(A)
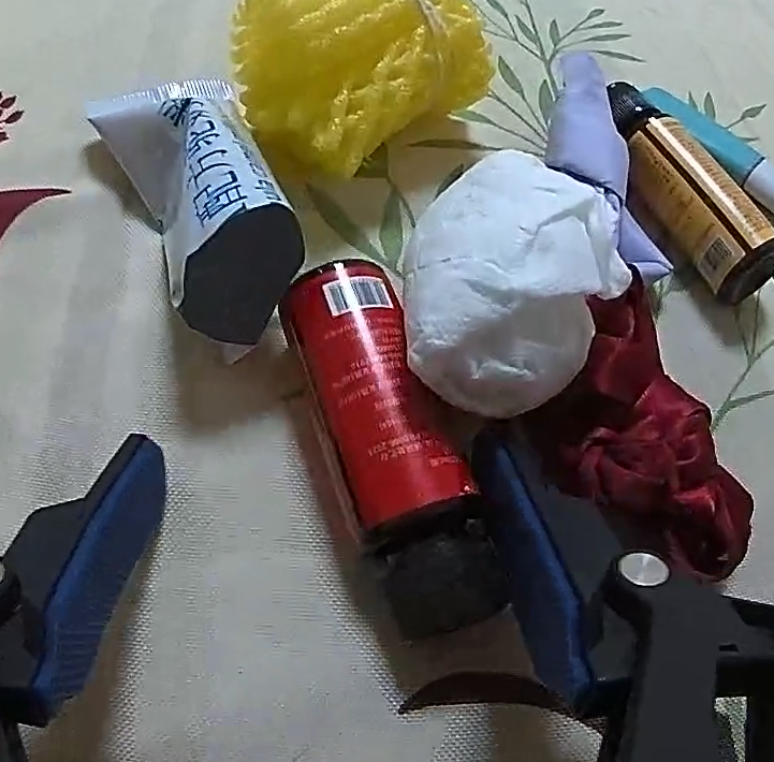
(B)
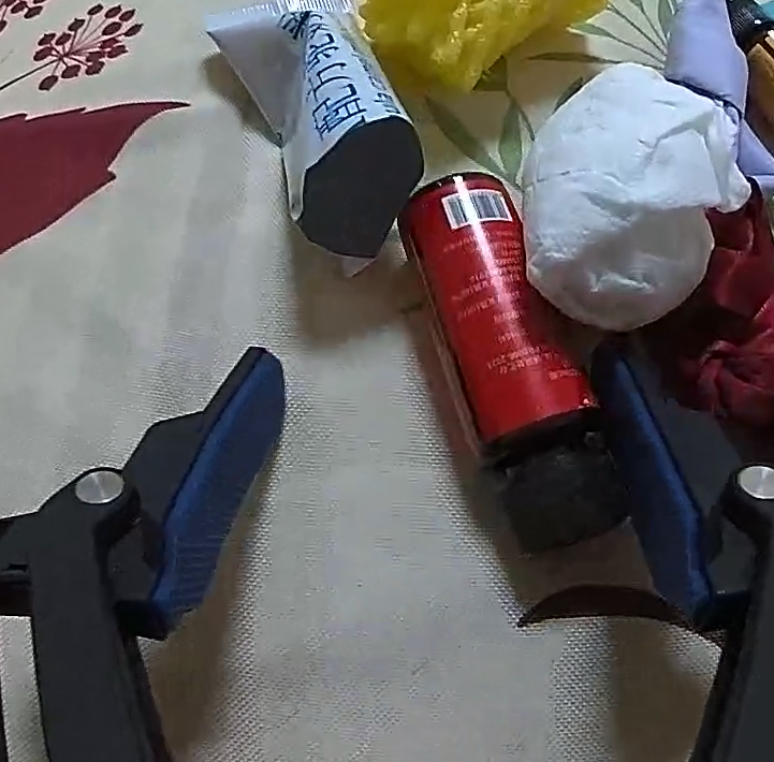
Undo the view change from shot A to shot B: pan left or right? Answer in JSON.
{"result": "right"}
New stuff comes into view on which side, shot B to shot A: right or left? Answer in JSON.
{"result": "right"}
